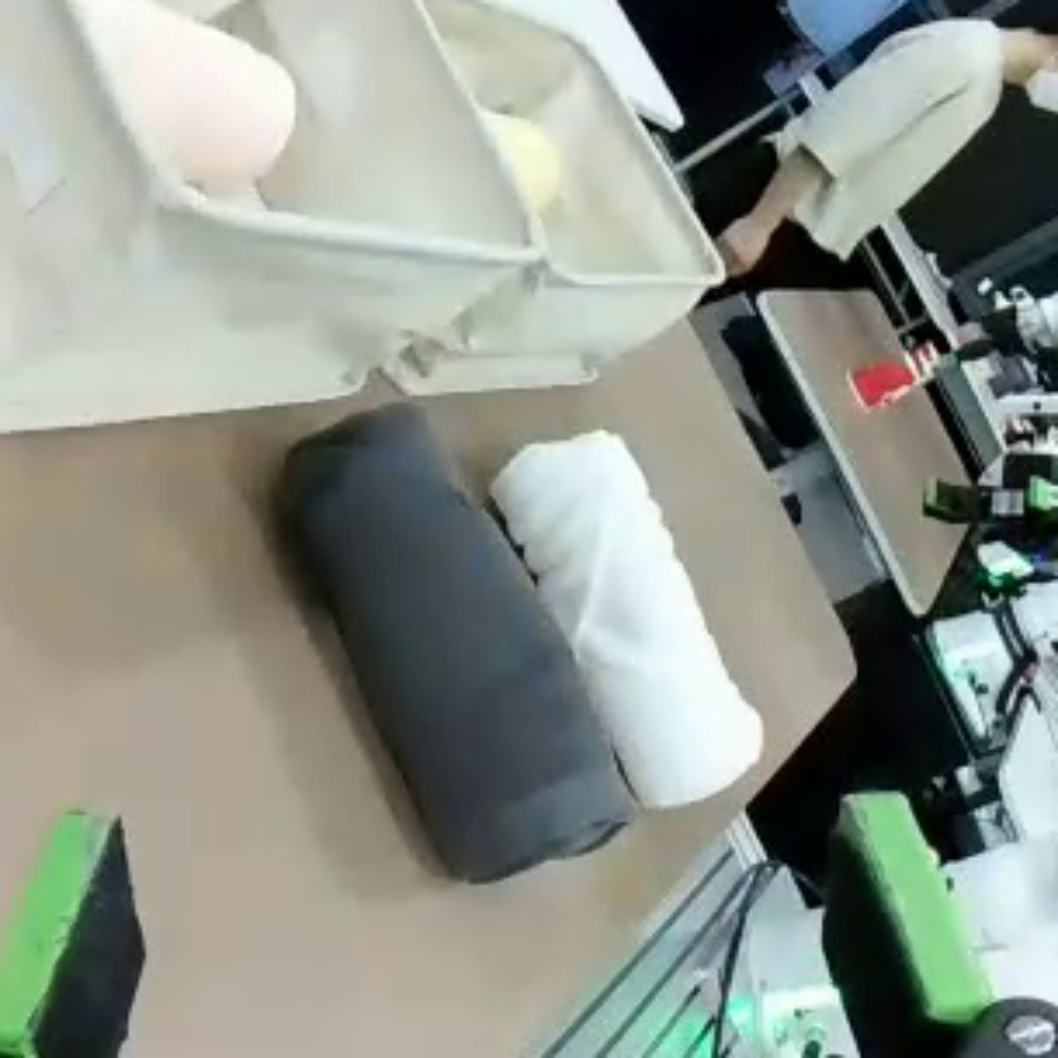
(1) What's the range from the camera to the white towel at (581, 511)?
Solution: About 66.6 cm
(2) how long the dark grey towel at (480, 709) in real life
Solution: About 19.7 cm
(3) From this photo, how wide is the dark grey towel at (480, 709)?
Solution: About 8.4 cm
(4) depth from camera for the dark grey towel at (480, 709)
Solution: About 50.3 cm
